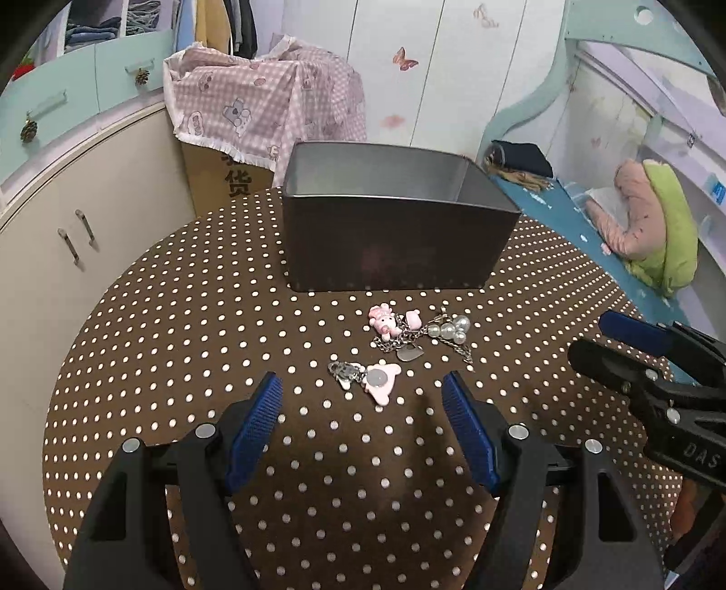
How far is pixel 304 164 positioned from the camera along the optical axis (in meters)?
0.195

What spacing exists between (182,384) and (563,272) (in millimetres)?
330

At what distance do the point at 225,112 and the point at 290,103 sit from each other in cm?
21.5

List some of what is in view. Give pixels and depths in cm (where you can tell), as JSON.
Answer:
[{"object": "brown dotted cloth", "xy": [182, 363], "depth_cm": 13.2}, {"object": "dark grey open box", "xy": [390, 236], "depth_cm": 15.2}, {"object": "clasp", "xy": [344, 371], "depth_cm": 14.2}, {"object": "pale cabinet", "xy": [68, 236]}]

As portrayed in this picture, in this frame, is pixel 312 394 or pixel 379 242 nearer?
pixel 312 394

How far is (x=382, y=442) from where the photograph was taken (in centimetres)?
12.2

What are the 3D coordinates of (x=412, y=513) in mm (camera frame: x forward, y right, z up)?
(100, 22, -94)

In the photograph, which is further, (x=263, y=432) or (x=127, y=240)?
(x=127, y=240)

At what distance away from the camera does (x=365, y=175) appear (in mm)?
211

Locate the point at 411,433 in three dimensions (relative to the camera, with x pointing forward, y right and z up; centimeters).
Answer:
(12.6, 2.3, -6.3)

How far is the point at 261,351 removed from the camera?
0.478 ft

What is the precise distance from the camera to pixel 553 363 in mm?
160

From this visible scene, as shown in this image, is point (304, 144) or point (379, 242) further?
point (304, 144)

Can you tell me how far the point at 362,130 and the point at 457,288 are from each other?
1204mm

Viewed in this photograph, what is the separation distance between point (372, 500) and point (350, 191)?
21.7cm

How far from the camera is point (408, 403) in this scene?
13.6cm

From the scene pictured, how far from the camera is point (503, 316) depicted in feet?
0.599

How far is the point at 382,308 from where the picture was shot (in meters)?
0.167
